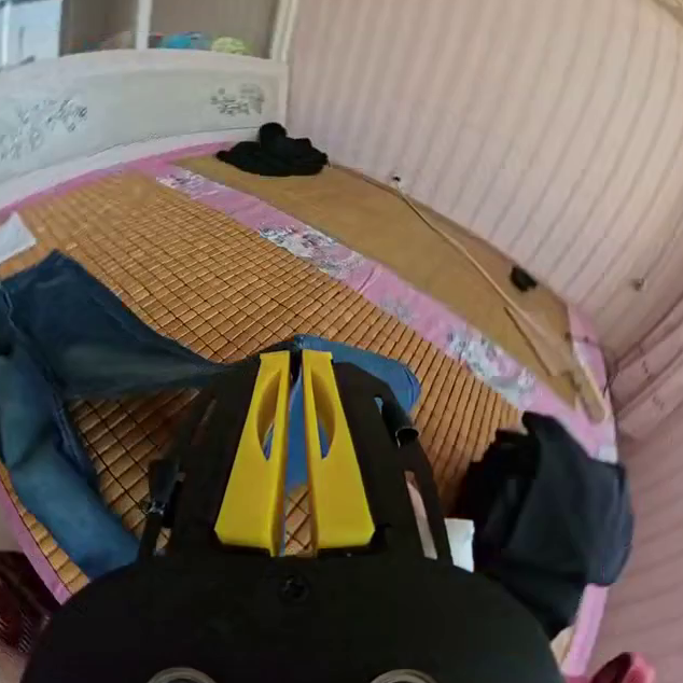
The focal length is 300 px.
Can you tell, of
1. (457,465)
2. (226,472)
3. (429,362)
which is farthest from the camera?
(429,362)

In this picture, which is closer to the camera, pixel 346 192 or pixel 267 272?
pixel 267 272

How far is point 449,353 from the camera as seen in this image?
730mm

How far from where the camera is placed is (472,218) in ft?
4.854

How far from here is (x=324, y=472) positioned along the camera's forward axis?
7.0 cm

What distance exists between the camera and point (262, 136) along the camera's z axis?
1.324 meters

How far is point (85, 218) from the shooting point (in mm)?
672

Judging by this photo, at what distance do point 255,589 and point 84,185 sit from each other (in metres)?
1.381

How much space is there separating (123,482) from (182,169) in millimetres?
1231

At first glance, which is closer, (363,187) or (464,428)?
(464,428)

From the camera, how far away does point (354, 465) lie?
0.073m

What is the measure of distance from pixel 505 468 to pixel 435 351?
391 mm

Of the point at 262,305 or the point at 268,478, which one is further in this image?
the point at 262,305

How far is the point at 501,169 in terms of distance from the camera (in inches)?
49.73

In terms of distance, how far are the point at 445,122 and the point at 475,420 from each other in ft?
4.645

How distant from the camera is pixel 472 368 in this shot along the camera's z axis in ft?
2.366

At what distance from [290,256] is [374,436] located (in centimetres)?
77.2

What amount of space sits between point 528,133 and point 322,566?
1.718 meters

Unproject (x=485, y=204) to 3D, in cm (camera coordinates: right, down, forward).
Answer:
(76.0, -70.3, 140.5)

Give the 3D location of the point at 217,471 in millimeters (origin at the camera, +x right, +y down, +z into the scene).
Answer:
(-30, 32, 66)

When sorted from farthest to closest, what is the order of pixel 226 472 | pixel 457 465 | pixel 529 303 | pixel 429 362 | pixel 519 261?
pixel 519 261, pixel 529 303, pixel 429 362, pixel 457 465, pixel 226 472

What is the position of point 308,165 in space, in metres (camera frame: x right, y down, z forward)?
(-0.136, -0.856, 1.329)

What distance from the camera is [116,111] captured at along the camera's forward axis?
30.93 inches
